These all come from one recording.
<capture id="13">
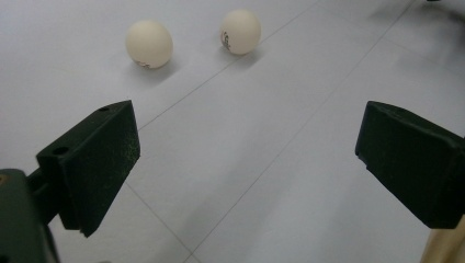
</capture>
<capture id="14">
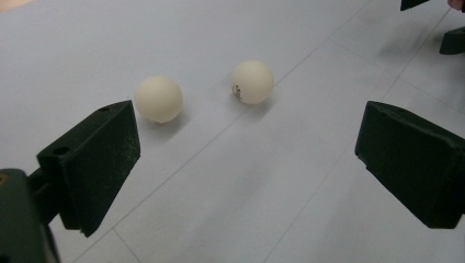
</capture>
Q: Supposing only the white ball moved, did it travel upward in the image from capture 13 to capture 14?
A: no
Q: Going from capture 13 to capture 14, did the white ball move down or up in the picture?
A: down
